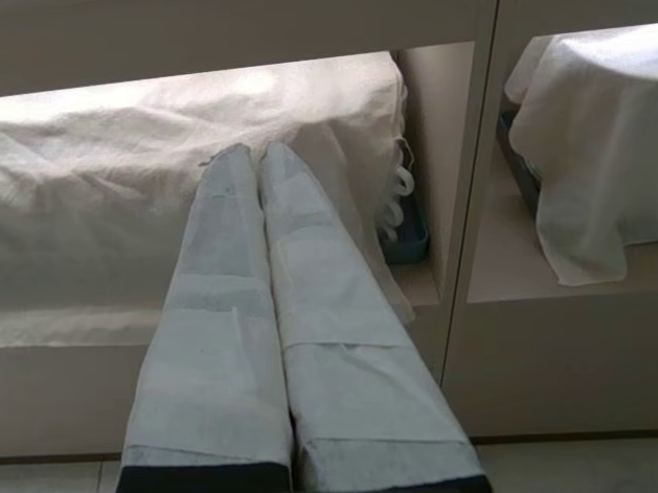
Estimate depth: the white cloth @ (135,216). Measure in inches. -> 35.1
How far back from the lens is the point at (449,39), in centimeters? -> 65.3
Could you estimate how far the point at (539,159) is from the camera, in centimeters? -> 100.2
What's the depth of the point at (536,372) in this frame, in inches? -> 42.9
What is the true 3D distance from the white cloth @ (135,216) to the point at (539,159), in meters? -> 0.559
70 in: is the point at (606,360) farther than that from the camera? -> Nope.
